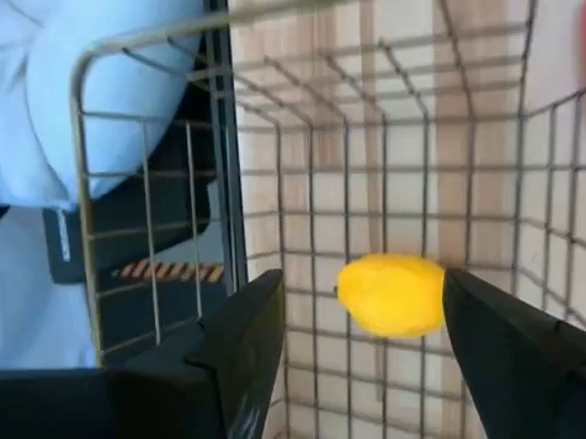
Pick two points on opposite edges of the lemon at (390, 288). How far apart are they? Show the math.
Real size ≈ 4.5 cm
Opposite edges: (390, 253), (390, 337)
Apparent size = 337 - 253 = 84 px
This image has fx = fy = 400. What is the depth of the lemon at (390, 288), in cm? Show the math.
Distance = focal length · real size / apparent size = 400 · 4.5 / 84 = 21.4 cm
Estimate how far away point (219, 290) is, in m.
0.31
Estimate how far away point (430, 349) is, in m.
0.25
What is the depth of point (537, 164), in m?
0.21
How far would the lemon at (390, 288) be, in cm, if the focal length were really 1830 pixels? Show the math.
Distance = focal length · real size / apparent size = 1830 · 4.5 / 84 = 98.0 cm
